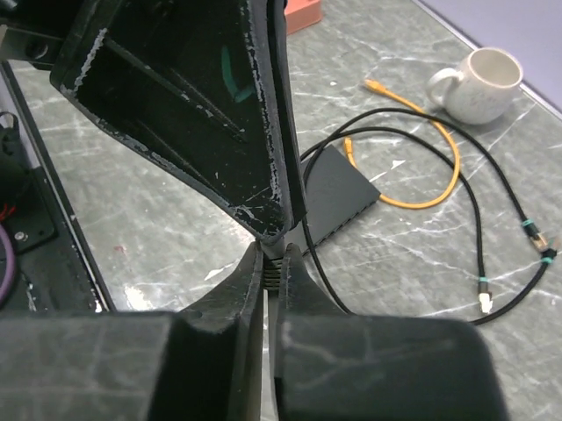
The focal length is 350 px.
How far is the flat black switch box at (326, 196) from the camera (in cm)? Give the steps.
True span ≈ 7.6 cm
Edge pixels: (308, 178), (349, 219)
Span in the image = √((349 − 308)² + (219 − 178)²) = 58 px
Distance from the camera = focal length × true span ÷ span in the image = 350 × 7.6 ÷ 58 = 45.9 cm
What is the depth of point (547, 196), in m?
0.49
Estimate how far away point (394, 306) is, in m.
0.41
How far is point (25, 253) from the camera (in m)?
0.42
